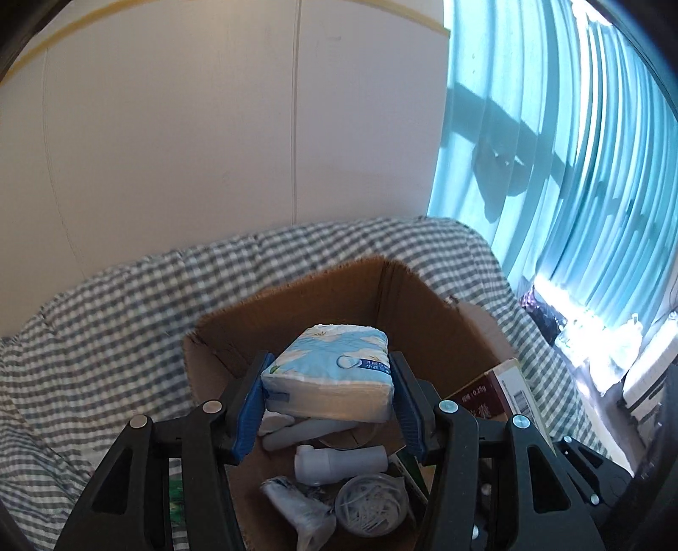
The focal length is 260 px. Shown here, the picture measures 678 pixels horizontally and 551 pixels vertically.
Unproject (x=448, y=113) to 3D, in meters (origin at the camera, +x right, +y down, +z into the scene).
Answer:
(0.295, -0.436, 0.486)

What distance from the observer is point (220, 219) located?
0.38 m

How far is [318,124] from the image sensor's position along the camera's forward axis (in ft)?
1.15

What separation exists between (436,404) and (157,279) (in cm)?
35.2

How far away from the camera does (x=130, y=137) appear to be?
0.754 ft

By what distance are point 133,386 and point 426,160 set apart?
0.67m

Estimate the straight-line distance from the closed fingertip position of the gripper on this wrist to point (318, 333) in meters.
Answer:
0.01

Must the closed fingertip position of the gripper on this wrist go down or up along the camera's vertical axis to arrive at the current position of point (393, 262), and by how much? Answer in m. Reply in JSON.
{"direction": "up", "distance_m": 0.063}

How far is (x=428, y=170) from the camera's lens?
50.0cm

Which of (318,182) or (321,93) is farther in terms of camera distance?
(318,182)

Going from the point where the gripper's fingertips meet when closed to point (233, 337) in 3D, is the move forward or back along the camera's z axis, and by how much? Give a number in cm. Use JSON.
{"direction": "forward", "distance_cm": 12.4}

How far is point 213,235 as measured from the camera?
38.6 cm

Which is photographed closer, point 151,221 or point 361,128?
point 151,221

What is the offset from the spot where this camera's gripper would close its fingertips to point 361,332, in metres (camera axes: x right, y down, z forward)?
(0.018, -0.011, 0.011)

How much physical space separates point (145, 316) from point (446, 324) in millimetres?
367

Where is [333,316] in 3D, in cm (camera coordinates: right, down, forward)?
(0.5, 3.1, 30.4)

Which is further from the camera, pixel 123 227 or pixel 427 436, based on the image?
pixel 123 227

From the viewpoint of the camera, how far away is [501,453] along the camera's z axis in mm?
59

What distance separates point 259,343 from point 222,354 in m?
0.04

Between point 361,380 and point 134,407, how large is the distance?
361 mm

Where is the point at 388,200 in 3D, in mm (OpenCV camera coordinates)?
(122, -183, 505)

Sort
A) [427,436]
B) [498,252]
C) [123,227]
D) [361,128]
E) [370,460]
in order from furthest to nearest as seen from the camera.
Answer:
[498,252]
[361,128]
[123,227]
[370,460]
[427,436]

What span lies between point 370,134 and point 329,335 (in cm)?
40.3

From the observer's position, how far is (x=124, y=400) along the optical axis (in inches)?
10.33

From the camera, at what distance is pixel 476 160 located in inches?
25.23

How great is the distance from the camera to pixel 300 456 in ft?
0.76

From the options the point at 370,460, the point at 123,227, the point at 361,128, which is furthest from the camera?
the point at 361,128
